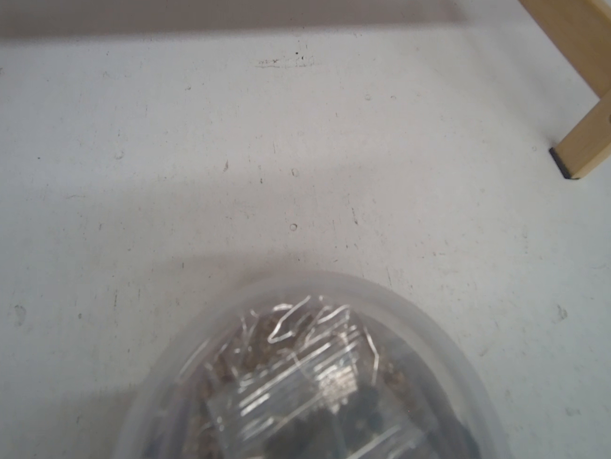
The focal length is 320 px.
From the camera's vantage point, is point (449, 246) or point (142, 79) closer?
point (449, 246)

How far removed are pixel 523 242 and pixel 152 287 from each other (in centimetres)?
17.0

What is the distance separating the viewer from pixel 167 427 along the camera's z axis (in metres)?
0.08

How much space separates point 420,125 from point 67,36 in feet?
0.72

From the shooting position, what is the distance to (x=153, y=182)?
15.0 cm

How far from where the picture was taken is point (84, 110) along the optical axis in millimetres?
168

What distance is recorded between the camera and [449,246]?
0.15 m

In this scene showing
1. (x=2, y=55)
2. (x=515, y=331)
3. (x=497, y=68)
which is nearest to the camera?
(x=515, y=331)

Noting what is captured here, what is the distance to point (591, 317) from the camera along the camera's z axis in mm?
141

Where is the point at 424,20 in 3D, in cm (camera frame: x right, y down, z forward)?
(8.7, -14.3, 23.9)

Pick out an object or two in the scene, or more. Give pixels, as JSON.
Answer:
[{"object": "seed container", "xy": [307, 408]}]

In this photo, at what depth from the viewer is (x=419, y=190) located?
0.16 meters

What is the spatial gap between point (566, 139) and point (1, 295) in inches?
10.97

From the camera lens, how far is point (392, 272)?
14.1cm

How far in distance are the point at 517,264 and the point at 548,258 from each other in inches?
0.68

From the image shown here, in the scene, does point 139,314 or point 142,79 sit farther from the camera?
point 142,79

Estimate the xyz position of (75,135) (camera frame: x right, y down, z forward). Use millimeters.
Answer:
(-117, -44, 159)

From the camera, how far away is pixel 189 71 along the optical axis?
19.0 cm
